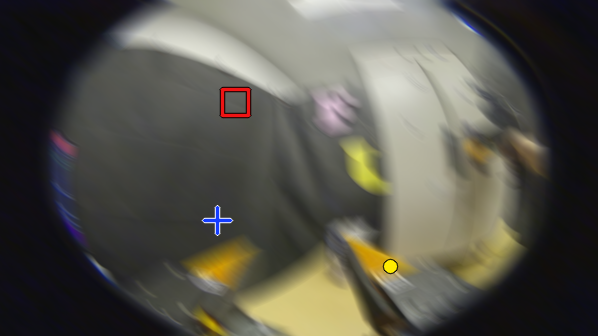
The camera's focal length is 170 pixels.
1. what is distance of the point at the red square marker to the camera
93.3 centimetres
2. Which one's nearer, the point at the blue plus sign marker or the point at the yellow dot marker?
the point at the yellow dot marker
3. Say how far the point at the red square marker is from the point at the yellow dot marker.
112.4 centimetres
